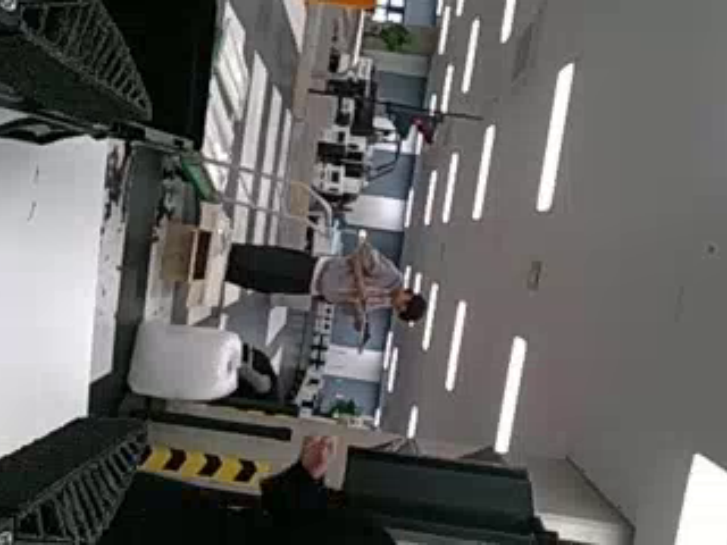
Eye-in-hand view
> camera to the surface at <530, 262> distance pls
4.68 m
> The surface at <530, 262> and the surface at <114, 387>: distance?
3.67 m
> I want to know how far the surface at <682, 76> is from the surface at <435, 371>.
5.95 m
